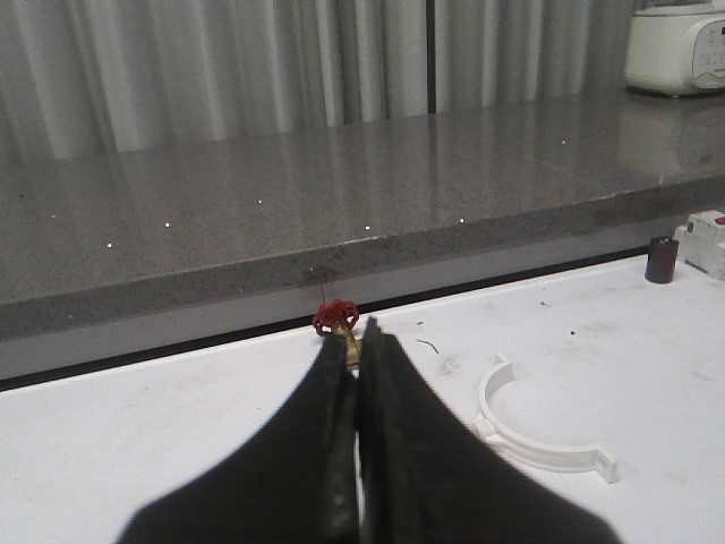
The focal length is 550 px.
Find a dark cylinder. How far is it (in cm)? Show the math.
Position in the image: (663, 248)
Edges: (657, 283), (665, 237)
Span in pixels = √((665 − 657)² + (283 − 237)²) = 47 px
Actual span ≈ 5.7 cm
Depth = focal length × actual span ÷ span in pixels = 550 × 5.7 ÷ 47 = 66.7 cm
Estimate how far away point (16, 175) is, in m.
1.01
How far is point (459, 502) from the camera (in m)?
0.06
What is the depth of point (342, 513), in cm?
6.5
